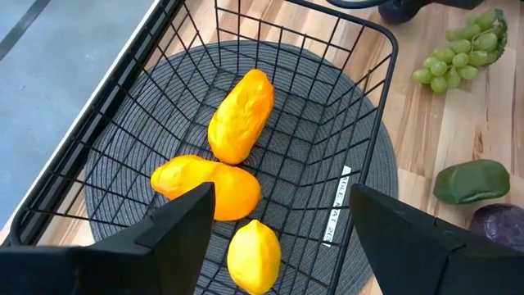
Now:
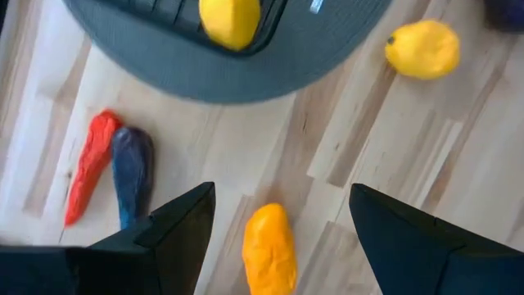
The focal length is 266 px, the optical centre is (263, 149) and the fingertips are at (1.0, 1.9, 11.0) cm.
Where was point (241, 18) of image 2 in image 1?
[267, 273]
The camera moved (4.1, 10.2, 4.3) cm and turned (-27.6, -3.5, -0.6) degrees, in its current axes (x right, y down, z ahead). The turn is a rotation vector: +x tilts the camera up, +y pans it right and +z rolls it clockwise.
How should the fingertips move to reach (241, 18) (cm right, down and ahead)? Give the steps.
Match in image 1: (267, 273)
Lens distortion: small
With the camera's turn undone = (267, 273) rotated by (27.6, 3.5, 0.6) degrees = (282, 137)
Shift in y = 137 − 18 = 119 px
Pixels from centre = 137 − 149 = -12 px
Depth = (focal length × move down − pixels from centre × move ahead) ÷ shift = (266 × 10.2 − (-12) × 4.3) ÷ 119 = (2713.2 − (-51.6)) ÷ 119 = 2764.8 ÷ 119 = 23.2 cm
Right of the camera = (x − centre x) × depth ÷ focal length = (241 − 263) × 23.2 ÷ 266 = -1.9 cm
Down from the camera = (y − centre y) × depth ÷ focal length = (18 − 149) × 23.2 ÷ 266 = -11.4 cm
Offset = (right, down, depth) − fingertips = (-1.9, -11.4, 23.2) − (1.0, 1.9, 11.0) = (-2.9, -13.3, 12.2) cm
Between the fingers? no
